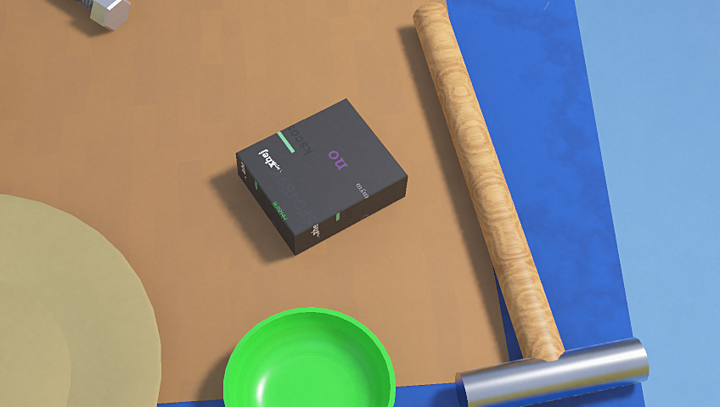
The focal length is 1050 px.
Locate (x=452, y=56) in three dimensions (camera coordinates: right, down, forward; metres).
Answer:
(0.064, -0.102, 0.729)

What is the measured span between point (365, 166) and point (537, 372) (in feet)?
0.56

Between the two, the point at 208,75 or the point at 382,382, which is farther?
the point at 208,75

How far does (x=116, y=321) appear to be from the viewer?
0.63 m

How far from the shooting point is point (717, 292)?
1566 millimetres

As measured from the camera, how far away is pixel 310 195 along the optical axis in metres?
0.66

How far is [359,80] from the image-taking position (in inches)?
29.41

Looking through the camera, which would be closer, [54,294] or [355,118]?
[54,294]

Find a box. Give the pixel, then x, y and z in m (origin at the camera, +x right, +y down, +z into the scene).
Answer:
[321,175], at (-0.025, -0.018, 0.672)

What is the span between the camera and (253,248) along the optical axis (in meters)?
0.67

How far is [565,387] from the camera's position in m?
0.61

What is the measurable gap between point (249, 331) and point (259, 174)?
0.11 metres

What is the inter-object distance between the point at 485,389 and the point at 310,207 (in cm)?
15.7

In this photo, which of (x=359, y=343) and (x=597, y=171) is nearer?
(x=359, y=343)

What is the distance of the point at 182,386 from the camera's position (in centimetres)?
62.2

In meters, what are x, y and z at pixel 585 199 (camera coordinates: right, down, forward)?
(0.150, -0.003, 0.702)

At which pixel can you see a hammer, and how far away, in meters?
[513, 258], 0.647 meters

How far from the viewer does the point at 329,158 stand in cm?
67.9

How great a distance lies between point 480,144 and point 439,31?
99 mm
